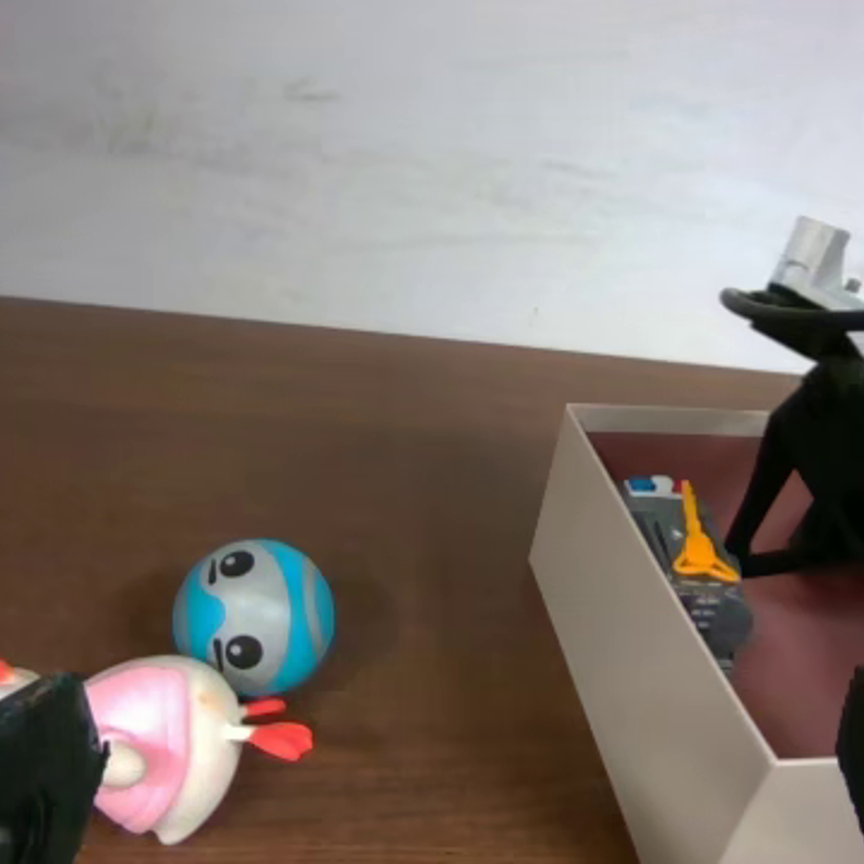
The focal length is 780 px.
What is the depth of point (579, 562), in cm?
33.9
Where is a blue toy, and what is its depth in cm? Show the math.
Position in the image: (253, 620)
Opposite edges: (195, 569), (320, 658)
Size in the image = √((320 - 195)² + (658 - 569)²) = 153 px
Real size ≈ 5.5 cm
Distance from the camera = focal length × real size / size in the image = 780 × 5.5 / 153 = 28.0 cm
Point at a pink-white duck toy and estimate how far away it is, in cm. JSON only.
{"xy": [169, 711], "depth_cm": 23.4}
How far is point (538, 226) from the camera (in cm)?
59.6
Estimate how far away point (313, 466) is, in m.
0.447
